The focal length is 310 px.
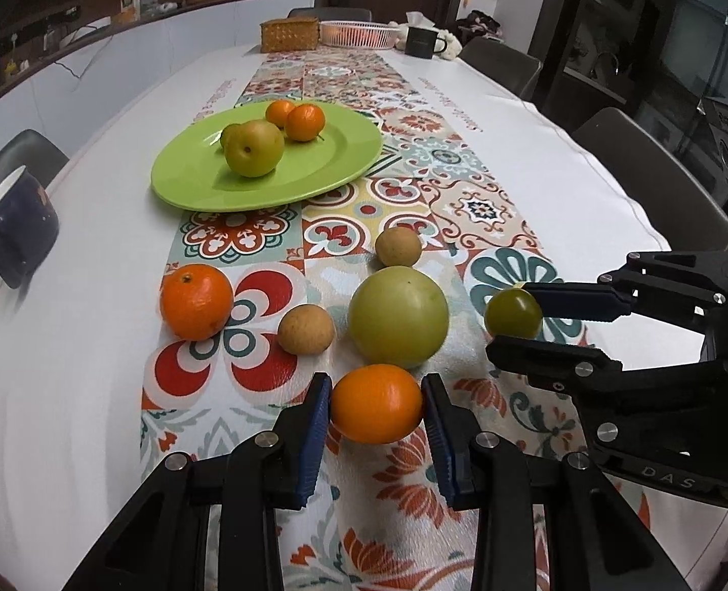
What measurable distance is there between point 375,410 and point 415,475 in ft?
0.177

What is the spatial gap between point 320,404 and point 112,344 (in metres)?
0.151

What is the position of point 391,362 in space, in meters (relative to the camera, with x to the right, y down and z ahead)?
(0.013, 0.031, 0.140)

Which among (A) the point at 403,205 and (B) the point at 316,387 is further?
(A) the point at 403,205

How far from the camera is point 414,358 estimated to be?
0.139 metres

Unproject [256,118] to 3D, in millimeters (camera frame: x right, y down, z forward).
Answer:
(-124, -202, 298)

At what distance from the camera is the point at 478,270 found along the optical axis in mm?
203

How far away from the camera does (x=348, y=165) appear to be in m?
0.234

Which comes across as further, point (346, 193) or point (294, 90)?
point (294, 90)

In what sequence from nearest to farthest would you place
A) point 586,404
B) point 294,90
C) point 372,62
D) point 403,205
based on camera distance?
1. point 586,404
2. point 403,205
3. point 294,90
4. point 372,62

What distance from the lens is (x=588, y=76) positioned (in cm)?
165.0

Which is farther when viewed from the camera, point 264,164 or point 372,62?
point 372,62

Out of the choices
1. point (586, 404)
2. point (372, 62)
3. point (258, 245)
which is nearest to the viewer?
point (586, 404)

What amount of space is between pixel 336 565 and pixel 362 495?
0.038 metres

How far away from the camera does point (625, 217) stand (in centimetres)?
30.1

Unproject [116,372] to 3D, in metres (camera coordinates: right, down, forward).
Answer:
(-0.146, 0.044, 0.136)

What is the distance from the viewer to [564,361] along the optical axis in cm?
10.0

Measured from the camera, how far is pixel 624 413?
2.74 inches

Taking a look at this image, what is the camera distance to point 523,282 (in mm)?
203

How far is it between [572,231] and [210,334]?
314 mm

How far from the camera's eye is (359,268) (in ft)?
0.639

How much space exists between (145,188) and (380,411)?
29.6 centimetres

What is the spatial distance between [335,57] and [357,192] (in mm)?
596
